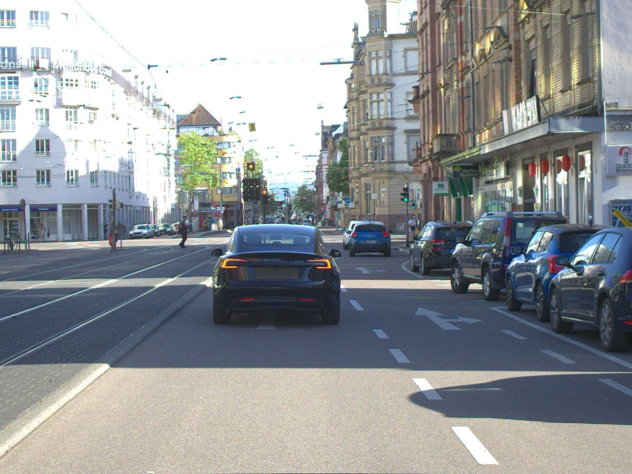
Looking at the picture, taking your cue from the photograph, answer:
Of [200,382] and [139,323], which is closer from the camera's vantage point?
[200,382]

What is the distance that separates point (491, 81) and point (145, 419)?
160 feet

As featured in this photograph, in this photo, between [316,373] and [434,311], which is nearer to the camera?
[316,373]

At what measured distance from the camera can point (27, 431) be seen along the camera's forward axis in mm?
9970

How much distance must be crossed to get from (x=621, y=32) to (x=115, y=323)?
19.7 metres

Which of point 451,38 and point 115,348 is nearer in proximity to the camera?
point 115,348

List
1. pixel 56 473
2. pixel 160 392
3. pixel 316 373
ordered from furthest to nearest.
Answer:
pixel 316 373 > pixel 160 392 > pixel 56 473

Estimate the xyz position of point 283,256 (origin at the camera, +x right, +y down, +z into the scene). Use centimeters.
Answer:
(-45, 27, 1841)

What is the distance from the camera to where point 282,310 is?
18406mm

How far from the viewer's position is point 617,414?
37.0ft

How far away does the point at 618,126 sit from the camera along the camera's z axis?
3447 cm

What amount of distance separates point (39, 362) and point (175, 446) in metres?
5.25

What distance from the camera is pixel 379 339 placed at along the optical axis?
57.5 ft

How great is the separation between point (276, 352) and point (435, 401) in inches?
165

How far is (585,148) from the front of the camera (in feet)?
125

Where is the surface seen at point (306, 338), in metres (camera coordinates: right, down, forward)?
(-0.12, 1.31, 17.69)

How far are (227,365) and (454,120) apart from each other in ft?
193

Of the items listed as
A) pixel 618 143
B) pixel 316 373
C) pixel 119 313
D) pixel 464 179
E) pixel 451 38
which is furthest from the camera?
pixel 451 38

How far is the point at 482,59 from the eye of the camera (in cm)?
5959

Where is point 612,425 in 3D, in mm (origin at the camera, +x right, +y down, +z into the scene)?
(2333, 1472, 10663)

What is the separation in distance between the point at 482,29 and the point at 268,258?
42911 mm

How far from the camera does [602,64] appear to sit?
36972mm

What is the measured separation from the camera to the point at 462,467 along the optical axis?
8.91 meters
